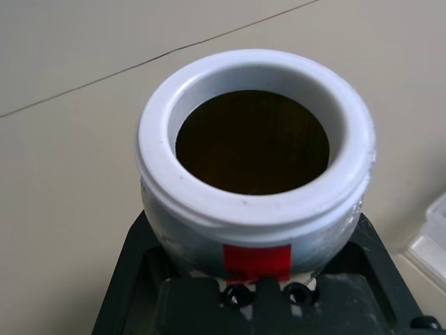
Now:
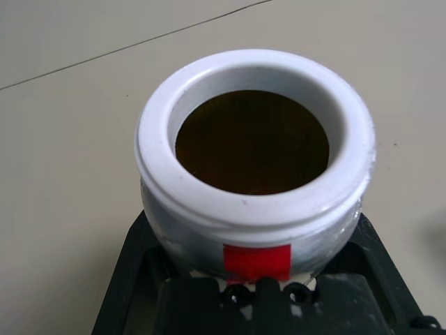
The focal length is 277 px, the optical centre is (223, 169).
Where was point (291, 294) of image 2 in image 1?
on the gripper
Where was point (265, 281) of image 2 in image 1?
on the gripper
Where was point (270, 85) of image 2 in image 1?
moved
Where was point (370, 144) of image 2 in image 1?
on the gripper
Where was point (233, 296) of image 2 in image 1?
on the gripper
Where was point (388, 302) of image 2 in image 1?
on the gripper
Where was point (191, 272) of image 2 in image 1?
on the gripper
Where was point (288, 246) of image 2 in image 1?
on the gripper
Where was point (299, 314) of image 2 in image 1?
on the gripper
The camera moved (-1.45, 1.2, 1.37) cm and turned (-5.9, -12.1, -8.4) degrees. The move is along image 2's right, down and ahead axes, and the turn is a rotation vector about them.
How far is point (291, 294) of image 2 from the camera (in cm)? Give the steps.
In image 1: it moves with the camera, so can't triangulate
Depth ≈ 6.2 cm
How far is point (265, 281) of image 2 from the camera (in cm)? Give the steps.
In image 1: it moves with the camera, so can't triangulate
Depth ≈ 6.2 cm
